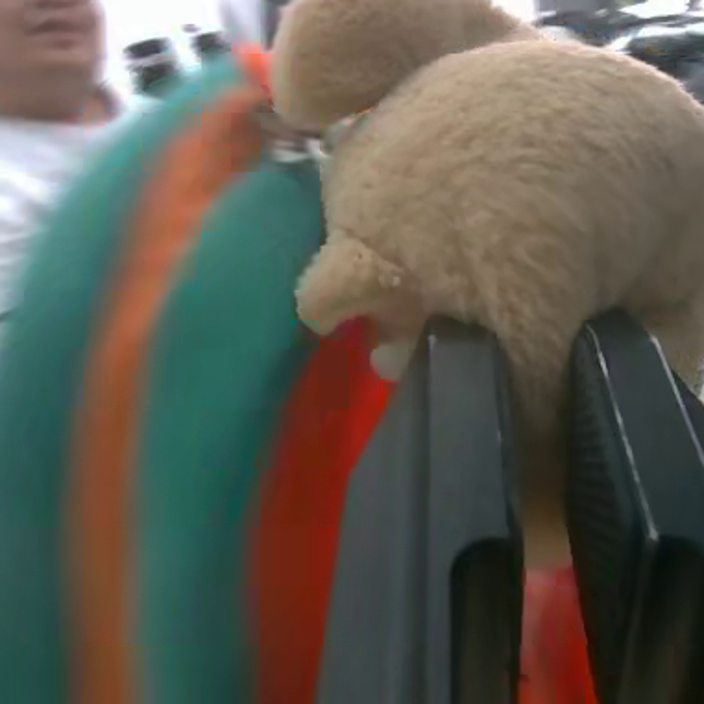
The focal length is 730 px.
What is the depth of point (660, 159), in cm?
9.1
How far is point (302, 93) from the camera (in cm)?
11.0
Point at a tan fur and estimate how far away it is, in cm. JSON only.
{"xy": [549, 167], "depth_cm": 8.5}
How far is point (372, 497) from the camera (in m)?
0.06
